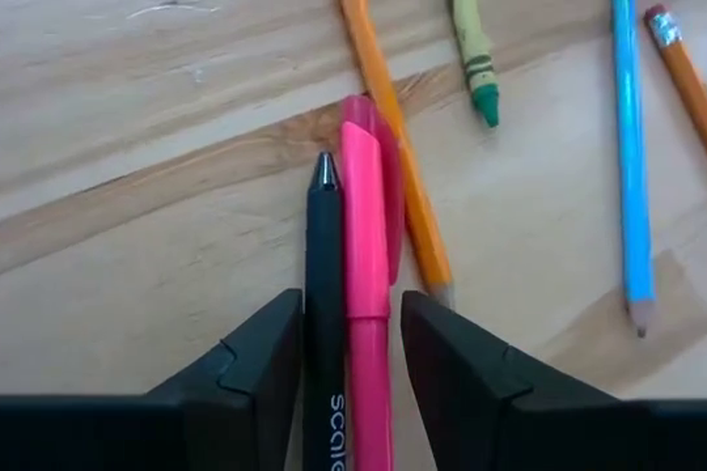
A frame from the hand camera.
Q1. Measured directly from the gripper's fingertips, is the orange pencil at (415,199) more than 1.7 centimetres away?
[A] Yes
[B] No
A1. A

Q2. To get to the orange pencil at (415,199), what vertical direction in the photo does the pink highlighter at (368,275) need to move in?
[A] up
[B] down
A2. A

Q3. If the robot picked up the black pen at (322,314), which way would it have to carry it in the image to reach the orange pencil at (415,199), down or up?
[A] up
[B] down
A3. A

